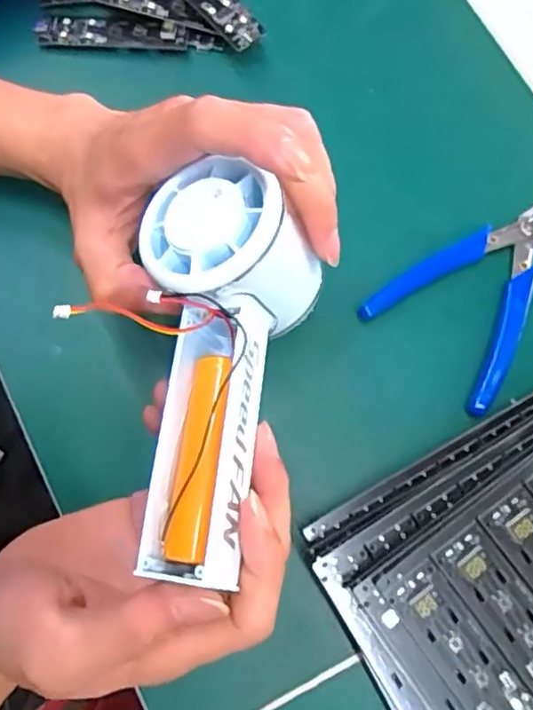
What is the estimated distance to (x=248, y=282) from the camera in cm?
21.4

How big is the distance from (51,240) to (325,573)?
224 mm

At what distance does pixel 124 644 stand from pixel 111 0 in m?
0.345

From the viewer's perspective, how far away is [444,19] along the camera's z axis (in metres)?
0.372

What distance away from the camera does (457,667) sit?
25.3cm

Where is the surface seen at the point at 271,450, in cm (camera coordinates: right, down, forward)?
(0.1, 3.4, 22.5)

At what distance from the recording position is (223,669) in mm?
309

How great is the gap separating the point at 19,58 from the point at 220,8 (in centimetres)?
12.8

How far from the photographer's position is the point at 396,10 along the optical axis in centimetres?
37.4

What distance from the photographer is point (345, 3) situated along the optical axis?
0.372 m

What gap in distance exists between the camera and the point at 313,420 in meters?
0.338

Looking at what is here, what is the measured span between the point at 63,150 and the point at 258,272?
0.421ft

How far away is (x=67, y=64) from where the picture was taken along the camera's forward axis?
35.9 cm

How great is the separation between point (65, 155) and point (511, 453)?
0.807ft

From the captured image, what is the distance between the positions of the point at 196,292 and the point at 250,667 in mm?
200

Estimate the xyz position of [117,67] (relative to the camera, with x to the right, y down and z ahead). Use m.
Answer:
(-0.093, -0.180, 0.361)

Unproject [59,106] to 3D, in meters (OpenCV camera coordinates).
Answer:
(-0.103, -0.123, 0.286)

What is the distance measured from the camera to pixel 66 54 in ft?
1.165
